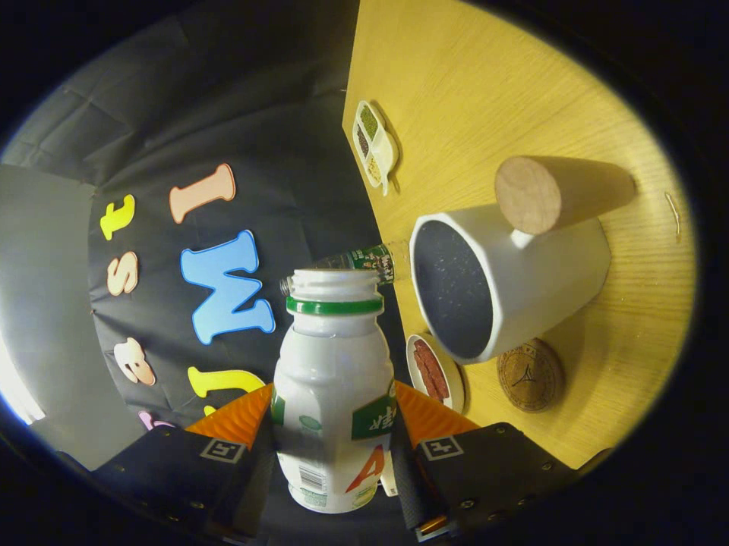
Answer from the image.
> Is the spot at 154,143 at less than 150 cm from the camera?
yes
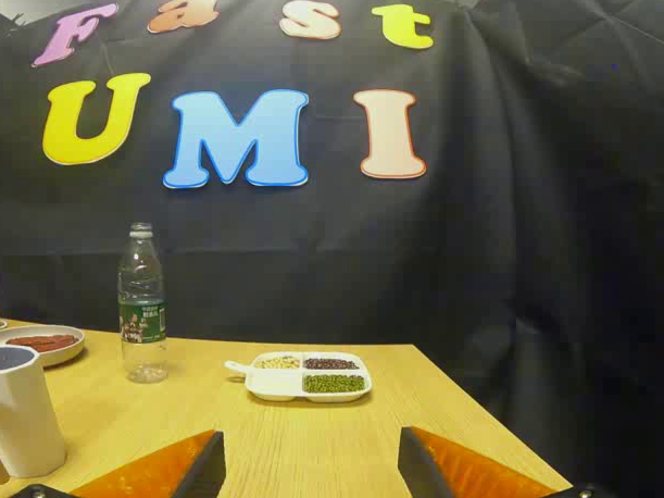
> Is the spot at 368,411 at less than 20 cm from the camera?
no
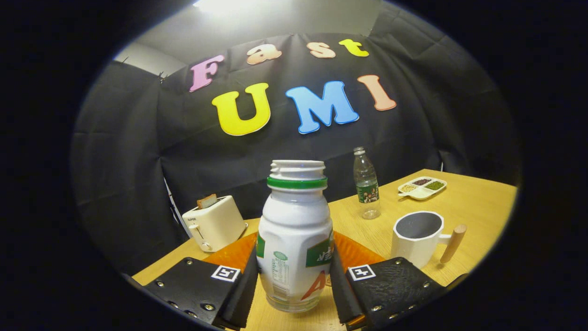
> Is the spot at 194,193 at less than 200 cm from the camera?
yes
